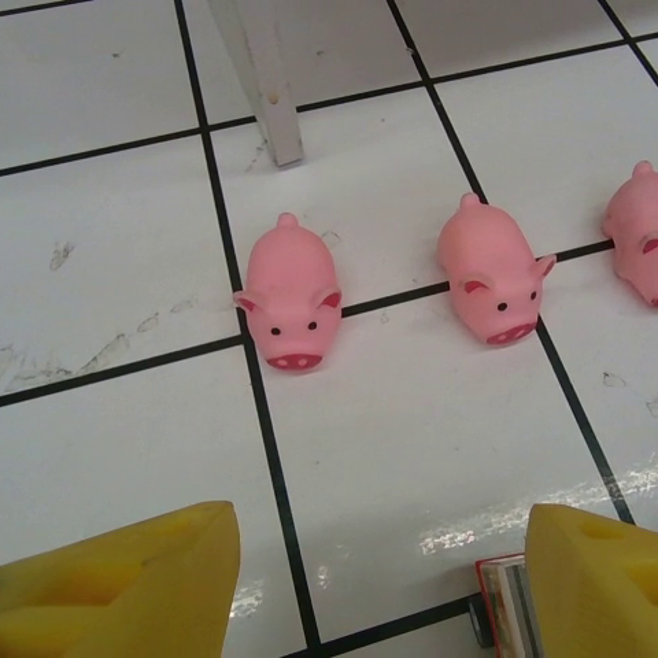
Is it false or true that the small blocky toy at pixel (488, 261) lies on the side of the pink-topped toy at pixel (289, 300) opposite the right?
false
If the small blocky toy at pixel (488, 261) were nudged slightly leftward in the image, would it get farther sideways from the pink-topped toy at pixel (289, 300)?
no
